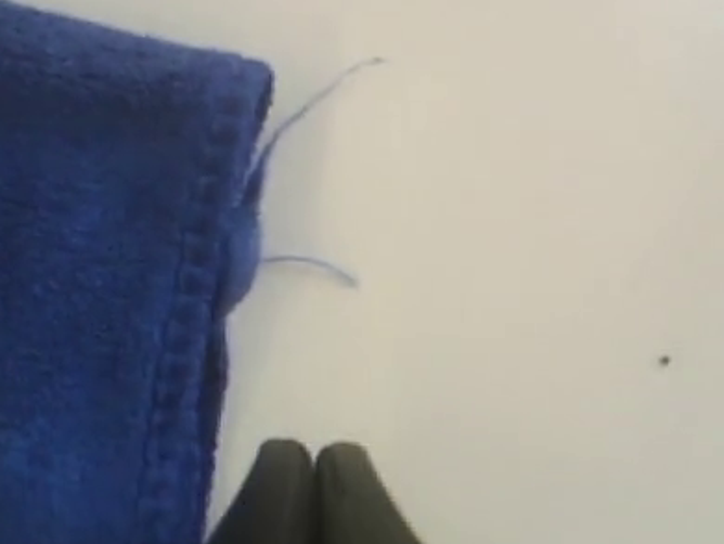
Prompt: nearer the camera? pixel 171,323 or pixel 570,39
Response: pixel 171,323

Prompt: nearer the camera? pixel 362,108 or pixel 271,487
Response: pixel 271,487

Prompt: Calculate the distance from pixel 362,108 to pixel 312,223.
Response: 2.1 centimetres

Prompt: Camera distance of pixel 312,223?
Response: 15.5 centimetres

Prompt: What distance is there between pixel 570,39 and pixel 555,439?
Response: 6.7 centimetres

Prompt: distance from camera to pixel 555,439?
Response: 15.5 centimetres

Prompt: How far does the camera sit from pixel 572,355?
Response: 15.6 centimetres

